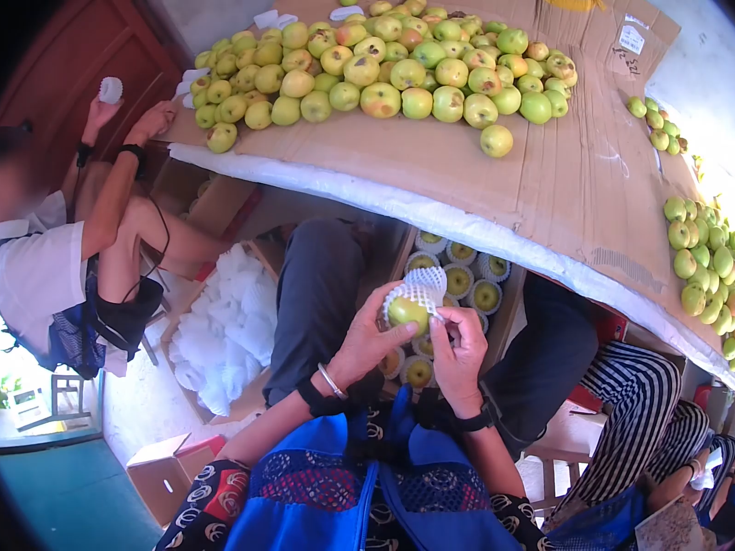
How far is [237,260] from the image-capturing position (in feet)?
1.920

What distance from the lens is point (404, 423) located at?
330mm

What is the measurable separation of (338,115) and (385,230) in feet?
1.300

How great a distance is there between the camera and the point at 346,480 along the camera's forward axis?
0.207m

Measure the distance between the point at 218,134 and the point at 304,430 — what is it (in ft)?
1.731

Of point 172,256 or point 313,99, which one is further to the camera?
point 172,256

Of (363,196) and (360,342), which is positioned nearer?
(360,342)

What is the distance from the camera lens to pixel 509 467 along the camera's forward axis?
278 mm

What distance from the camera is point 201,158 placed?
0.501 m

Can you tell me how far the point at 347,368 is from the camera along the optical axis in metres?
0.319

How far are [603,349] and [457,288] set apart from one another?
41.7cm

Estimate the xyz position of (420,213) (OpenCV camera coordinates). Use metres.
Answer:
(0.081, -0.096, 0.423)

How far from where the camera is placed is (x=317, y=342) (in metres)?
0.369

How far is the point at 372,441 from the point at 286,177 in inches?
17.05

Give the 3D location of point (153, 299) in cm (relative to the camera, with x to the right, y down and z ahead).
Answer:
(-67.0, 6.7, 69.2)

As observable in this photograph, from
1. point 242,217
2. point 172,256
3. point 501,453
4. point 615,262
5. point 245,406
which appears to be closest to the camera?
point 501,453

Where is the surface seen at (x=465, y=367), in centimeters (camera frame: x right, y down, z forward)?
(11.6, 10.9, 30.9)

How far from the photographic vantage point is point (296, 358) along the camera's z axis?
1.221 ft

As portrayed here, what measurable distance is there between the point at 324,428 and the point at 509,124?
1.937ft

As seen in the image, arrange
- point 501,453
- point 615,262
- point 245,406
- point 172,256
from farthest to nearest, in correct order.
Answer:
point 172,256
point 245,406
point 615,262
point 501,453

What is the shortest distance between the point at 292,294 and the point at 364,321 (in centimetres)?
10.6

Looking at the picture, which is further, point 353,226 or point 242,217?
point 242,217

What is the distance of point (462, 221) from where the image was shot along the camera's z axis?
16.21 inches
